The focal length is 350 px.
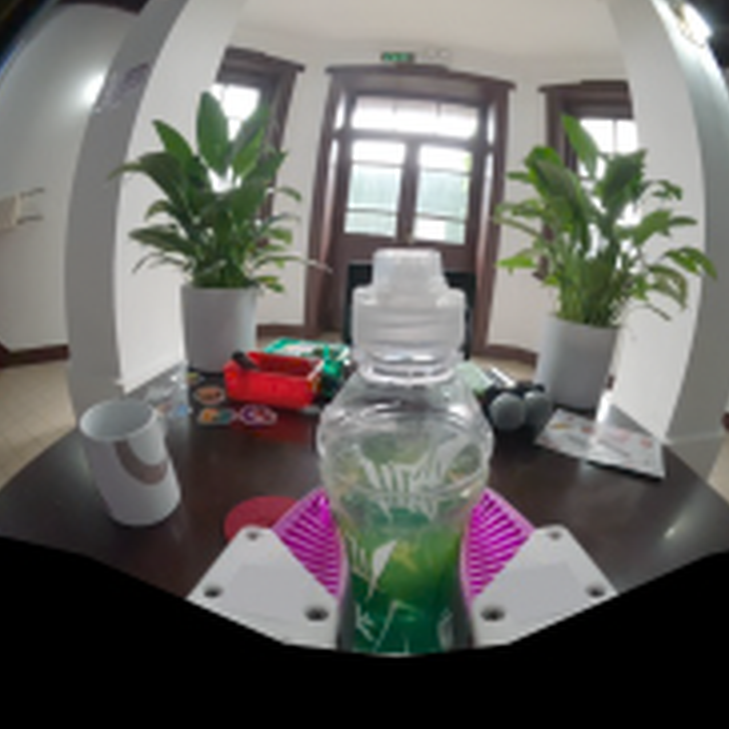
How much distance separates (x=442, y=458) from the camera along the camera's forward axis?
86mm

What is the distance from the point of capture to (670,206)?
30.26 inches

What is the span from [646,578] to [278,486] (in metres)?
0.373

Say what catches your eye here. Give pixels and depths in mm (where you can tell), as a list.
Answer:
- white cup [130, 454]: 215 mm
- dark worktop [190, 502]: 286 mm
- wooden door [410, 174]: 3232 mm
- clear plastic bottle [402, 454]

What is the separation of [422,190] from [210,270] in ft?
10.962

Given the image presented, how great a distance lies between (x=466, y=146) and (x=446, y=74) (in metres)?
0.855

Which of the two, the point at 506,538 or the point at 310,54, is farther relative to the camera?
the point at 310,54

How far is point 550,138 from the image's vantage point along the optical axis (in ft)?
8.287

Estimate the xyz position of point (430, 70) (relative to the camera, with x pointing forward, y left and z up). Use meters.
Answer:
(2.552, -0.589, 2.974)

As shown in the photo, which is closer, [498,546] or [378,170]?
[498,546]

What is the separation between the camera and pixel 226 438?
40.8cm

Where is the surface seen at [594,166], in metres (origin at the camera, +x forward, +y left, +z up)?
(0.487, -0.442, 0.383)

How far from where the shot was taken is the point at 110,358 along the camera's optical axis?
3.481 feet

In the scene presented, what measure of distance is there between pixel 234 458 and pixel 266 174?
0.464 m

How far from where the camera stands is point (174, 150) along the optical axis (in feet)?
1.662

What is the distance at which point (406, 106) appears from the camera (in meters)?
2.976

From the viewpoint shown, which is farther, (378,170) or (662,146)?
(378,170)

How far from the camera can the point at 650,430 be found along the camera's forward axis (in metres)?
0.975
